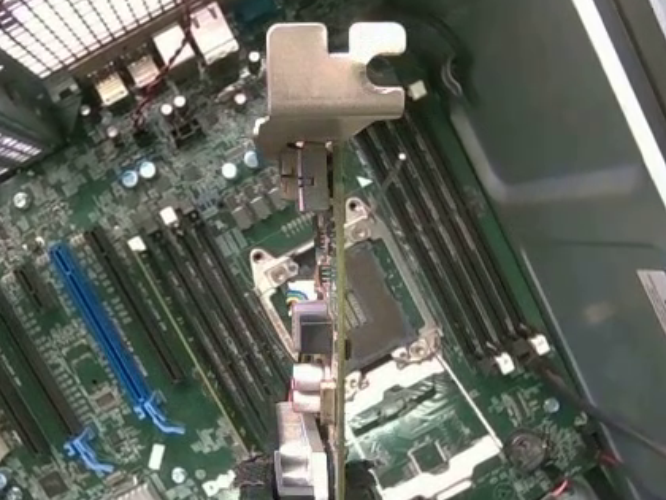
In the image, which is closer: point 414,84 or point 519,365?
point 414,84

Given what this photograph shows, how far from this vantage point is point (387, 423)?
1.091 feet

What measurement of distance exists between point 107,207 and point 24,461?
14.1 cm

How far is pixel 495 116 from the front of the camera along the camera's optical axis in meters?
0.29

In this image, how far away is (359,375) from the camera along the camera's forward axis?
1.074 ft

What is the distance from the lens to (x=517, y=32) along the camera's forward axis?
0.24 m

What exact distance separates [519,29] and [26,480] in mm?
312

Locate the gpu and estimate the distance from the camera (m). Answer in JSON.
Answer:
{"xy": [322, 81], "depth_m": 0.115}

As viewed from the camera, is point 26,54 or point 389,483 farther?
point 389,483

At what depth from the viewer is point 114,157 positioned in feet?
1.02

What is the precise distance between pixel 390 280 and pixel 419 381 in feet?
0.18

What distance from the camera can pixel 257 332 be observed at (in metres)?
0.32

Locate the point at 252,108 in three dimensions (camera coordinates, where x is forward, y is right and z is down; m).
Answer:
(0.319, -0.041, -0.071)

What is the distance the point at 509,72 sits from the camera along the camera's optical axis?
0.857 ft

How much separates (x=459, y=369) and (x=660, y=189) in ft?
0.56

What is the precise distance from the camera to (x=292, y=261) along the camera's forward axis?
1.054ft

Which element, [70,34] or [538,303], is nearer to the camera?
[70,34]

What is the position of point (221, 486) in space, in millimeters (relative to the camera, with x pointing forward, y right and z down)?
(321, -59, 126)
